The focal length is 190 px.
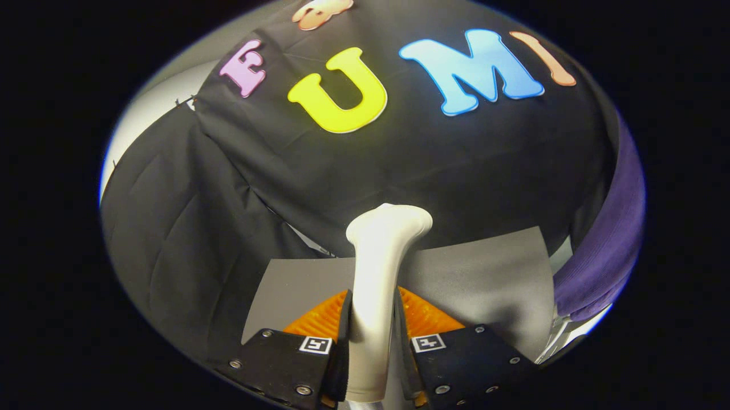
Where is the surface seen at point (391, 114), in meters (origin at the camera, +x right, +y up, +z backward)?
(0.064, 0.339, -0.491)

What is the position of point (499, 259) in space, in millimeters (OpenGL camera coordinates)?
(137, -57, -158)

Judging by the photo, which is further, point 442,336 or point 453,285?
point 453,285

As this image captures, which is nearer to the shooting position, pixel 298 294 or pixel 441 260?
pixel 441 260

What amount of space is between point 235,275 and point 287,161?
2.193 feet

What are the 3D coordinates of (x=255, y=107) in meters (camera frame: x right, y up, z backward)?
(-0.442, 0.460, -0.502)

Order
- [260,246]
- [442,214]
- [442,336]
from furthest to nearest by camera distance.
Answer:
[260,246] → [442,214] → [442,336]

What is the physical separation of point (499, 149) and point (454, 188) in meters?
0.214

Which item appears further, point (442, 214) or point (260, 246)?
point (260, 246)

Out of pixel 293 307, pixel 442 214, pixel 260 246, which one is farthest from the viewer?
pixel 260 246

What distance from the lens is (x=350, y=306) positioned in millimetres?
121

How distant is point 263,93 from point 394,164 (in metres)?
0.584

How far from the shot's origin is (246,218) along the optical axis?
0.739 metres

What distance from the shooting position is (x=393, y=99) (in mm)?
451

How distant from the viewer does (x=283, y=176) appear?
0.715 metres

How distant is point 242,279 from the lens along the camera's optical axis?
0.702 meters

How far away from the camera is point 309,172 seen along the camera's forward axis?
698mm

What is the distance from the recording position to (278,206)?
797 mm

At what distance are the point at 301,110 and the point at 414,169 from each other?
45.2 cm

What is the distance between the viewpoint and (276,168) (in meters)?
0.695

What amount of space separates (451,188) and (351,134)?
38.9 centimetres

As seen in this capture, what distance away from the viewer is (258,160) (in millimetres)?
665

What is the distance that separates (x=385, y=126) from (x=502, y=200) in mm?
490
